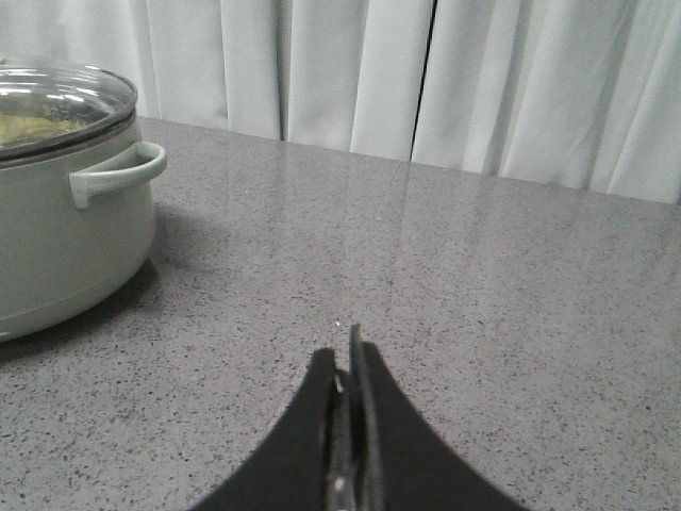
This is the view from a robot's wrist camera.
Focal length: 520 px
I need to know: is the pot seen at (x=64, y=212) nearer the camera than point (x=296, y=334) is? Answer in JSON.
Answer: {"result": true}
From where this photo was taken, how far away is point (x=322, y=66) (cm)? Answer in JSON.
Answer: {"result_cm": 74}
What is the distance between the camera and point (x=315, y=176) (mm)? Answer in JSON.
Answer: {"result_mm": 683}
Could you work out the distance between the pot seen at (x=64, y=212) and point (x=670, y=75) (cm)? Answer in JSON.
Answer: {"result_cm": 66}
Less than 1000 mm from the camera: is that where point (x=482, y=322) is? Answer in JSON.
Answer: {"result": true}
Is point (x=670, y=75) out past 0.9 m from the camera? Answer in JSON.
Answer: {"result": false}
